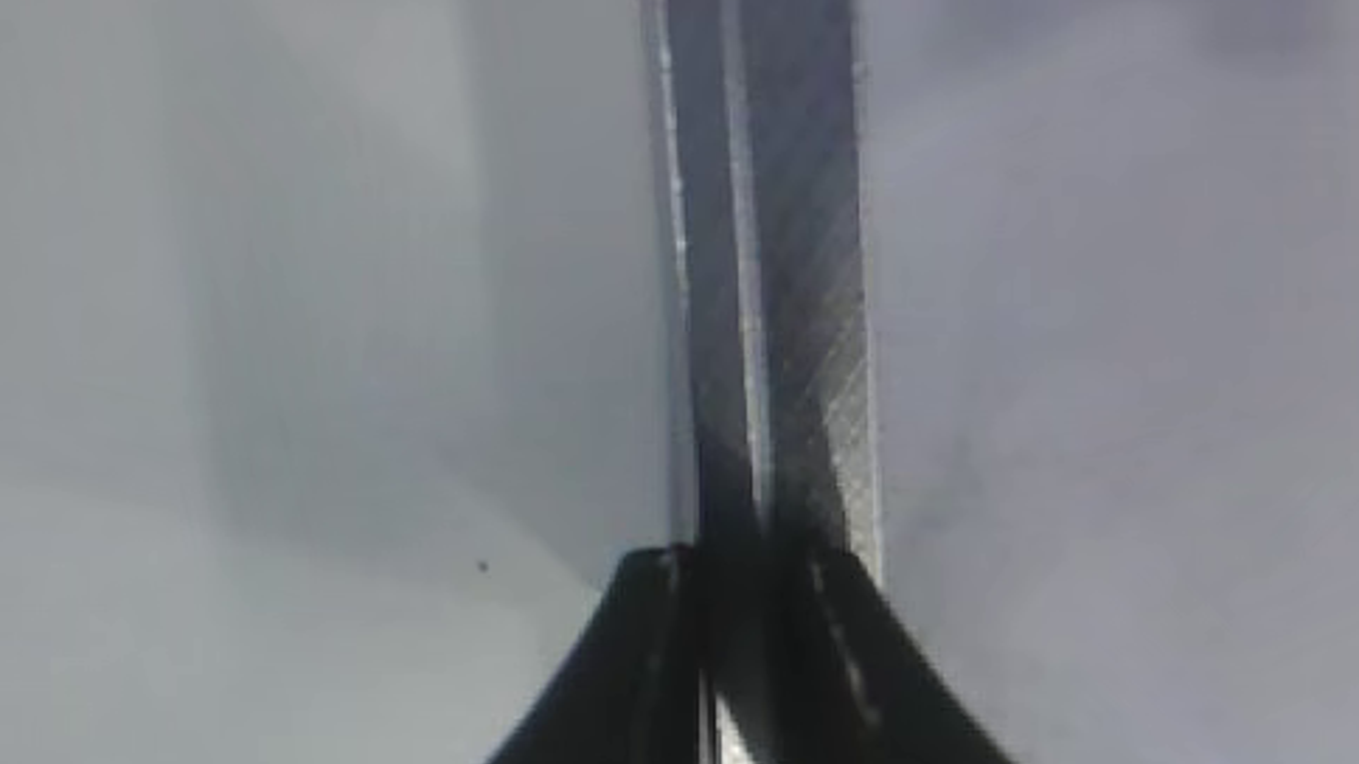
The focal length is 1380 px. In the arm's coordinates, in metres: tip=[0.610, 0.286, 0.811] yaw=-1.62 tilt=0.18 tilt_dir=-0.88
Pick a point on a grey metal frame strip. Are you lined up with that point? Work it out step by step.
Grey metal frame strip: pixel (756, 80)
Spot straight below the gripper: (744, 680)
Error right in the picture ≈ 0.001 m
Error up in the picture ≈ 0.052 m
Picture right, in the arm's axes = (cos(yaw), sin(yaw)) = (cos(-1.62), sin(-1.62)) = (-0.049, -0.999)
Picture up, in the arm's axes = (-sin(yaw), cos(yaw)) = (0.999, -0.049)
Move = error right * picture right + error up * picture up = 0.001 * (-0.049, -0.999) + 0.052 * (0.999, -0.049) = (0.052, -0.004) m
New position = tip + move = (0.610, 0.286) + (0.052, -0.004) = (0.662, 0.282) m
Length of the move = sqrt(0.052^2 + (-0.004)^2) = 0.052 m
Lined up (within 0.02 m)? 0.052 >= 0.02, so no
